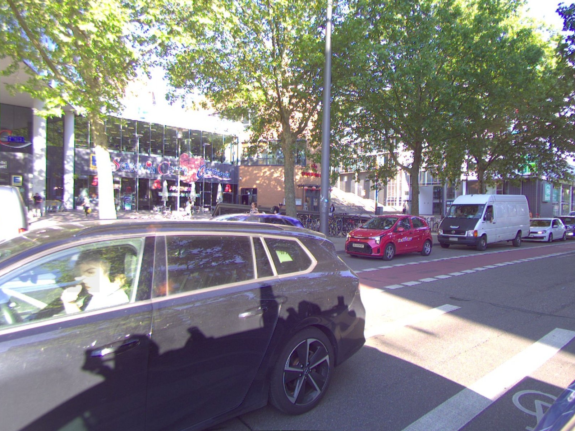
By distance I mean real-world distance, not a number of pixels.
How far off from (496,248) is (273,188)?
104ft

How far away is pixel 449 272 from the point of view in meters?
9.07

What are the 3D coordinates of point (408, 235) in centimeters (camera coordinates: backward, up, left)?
(-1220, -64, -416)

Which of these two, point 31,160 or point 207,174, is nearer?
point 31,160

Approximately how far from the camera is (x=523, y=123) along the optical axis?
26.8 m

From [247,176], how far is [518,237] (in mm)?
33325

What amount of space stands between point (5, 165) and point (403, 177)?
62266 millimetres

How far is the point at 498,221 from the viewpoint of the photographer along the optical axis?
1613 centimetres

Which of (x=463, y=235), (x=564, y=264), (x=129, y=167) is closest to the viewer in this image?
(x=564, y=264)

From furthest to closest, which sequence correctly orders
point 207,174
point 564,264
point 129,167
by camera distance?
1. point 207,174
2. point 129,167
3. point 564,264

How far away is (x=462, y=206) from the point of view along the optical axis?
1718 centimetres

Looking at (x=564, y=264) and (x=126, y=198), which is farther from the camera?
(x=126, y=198)

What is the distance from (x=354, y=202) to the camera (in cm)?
7017

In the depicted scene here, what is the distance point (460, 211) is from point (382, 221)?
603 cm

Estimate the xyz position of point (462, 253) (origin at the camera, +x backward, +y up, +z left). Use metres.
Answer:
(-13.60, -1.38, -6.69)

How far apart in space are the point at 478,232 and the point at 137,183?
110 ft

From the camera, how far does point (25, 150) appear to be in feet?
109

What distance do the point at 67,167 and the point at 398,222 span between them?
33502mm

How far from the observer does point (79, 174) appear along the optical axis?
35.7 m

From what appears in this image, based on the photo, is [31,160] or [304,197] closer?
[31,160]

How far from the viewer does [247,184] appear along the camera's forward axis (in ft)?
151

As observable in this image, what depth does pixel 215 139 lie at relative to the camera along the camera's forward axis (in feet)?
162

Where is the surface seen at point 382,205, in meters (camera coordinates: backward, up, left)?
(-60.16, 1.69, -16.05)
